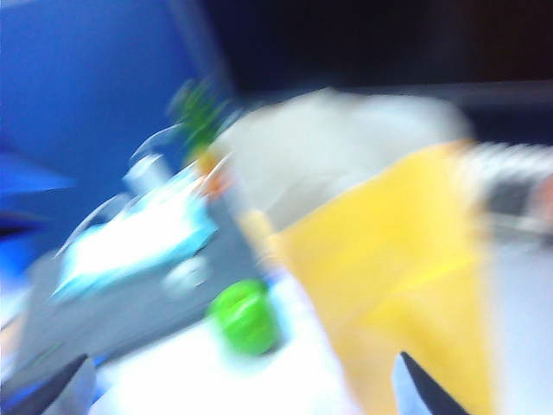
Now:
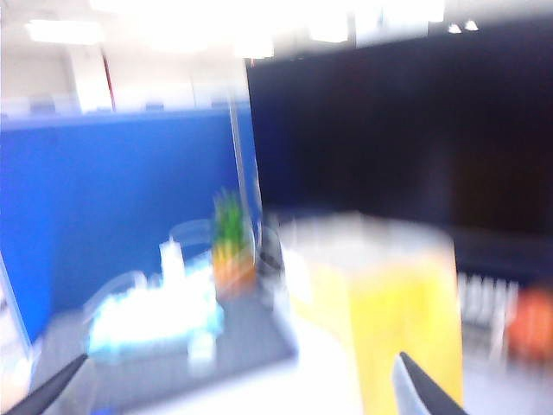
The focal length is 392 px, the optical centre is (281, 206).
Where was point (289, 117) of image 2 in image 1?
out of view
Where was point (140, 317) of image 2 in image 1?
[118, 248]
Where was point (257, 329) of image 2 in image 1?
[252, 242]
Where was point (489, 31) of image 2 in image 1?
out of view
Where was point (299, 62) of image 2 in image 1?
out of view
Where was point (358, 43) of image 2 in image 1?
out of view
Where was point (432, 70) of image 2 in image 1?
out of view
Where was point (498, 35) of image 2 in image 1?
out of view
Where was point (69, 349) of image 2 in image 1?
[53, 292]
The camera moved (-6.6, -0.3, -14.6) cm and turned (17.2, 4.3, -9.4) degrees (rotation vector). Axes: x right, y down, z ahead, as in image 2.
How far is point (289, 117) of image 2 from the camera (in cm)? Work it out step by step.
Same point in image 1: out of view, so can't triangulate
Estimated depth ≈ 75.0 cm
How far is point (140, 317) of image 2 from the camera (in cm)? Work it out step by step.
Same point in image 1: (118, 248)
Lens distortion: small
With the camera's turn undone = (118, 248) rotated by (-17.2, -4.3, 9.4) degrees = (53, 344)
Disparity in x = 53 - 140 = -87 px
Pixels from centre = 53 - 281 = -228 px
Depth = (focal length * move right - pixels from centre * move ahead) / disparity = (392 * (-6.6) - (-228) * (-14.6)) / (-87) = (-2587.2 - 3328.8) / (-87) = -5916 / (-87) = 68.0 cm
